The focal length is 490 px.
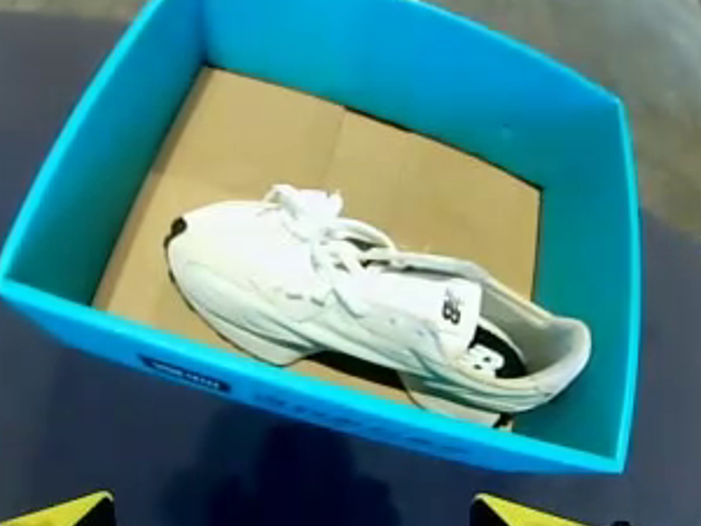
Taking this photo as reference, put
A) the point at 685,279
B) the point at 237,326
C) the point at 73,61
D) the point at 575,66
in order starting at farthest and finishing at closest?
the point at 575,66 → the point at 685,279 → the point at 73,61 → the point at 237,326

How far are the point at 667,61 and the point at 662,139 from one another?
0.733 metres

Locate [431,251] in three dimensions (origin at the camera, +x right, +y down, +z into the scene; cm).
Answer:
(6.9, -1.1, 41.9)

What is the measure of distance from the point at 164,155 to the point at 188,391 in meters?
0.201

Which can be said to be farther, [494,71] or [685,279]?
[685,279]

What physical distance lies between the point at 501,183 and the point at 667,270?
24.3 centimetres

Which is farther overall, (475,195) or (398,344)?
(475,195)

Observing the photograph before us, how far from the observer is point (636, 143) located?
177.6cm

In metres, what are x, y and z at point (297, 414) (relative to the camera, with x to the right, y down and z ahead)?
(-0.034, 0.102, 0.318)

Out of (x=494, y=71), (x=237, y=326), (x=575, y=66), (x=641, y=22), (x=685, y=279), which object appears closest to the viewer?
(x=237, y=326)

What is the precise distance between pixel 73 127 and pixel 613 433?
36.9cm

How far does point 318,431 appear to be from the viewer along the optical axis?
34.8 cm

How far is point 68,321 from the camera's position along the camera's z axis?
0.709ft

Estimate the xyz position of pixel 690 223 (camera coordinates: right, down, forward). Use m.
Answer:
(1.431, -0.213, 1.707)

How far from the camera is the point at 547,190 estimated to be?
45.9 cm

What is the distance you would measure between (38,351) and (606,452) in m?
0.407

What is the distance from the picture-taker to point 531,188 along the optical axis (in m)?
0.472

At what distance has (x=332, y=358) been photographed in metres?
0.366

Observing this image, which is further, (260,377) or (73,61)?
(73,61)

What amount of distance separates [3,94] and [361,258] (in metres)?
0.403

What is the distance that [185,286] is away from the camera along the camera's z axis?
0.316 meters

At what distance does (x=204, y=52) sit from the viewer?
41.9cm

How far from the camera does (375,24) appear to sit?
36.3 cm
